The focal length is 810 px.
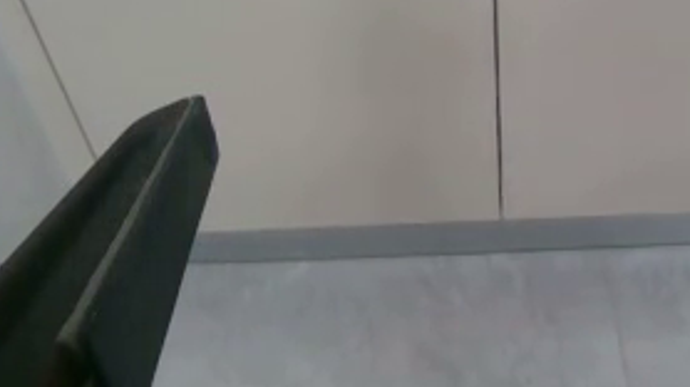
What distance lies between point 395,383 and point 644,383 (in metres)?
0.25

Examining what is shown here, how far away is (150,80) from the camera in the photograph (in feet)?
2.37

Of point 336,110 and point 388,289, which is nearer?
point 336,110

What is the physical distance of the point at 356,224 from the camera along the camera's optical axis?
837 millimetres

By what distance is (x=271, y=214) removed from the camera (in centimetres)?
82.9

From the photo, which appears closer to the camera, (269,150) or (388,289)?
(269,150)

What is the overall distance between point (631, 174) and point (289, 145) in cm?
32.5

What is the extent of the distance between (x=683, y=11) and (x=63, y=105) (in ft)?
1.77

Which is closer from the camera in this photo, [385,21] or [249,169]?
[385,21]

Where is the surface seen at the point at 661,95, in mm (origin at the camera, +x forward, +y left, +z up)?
(680, -277, 86)

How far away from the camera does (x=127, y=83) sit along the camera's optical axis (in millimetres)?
727

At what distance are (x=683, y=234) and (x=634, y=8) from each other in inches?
14.28

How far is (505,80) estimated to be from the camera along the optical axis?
0.68m

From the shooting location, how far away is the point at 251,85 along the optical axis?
716mm

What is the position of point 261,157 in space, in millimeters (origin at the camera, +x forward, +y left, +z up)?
(776, 75, 34)

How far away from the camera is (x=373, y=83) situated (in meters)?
0.70

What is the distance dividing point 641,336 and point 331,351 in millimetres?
331

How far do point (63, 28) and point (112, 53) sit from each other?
0.138 feet

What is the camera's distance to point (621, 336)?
0.83m

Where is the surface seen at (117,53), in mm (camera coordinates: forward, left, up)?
(706, 187, 118)

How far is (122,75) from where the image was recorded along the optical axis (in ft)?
2.37
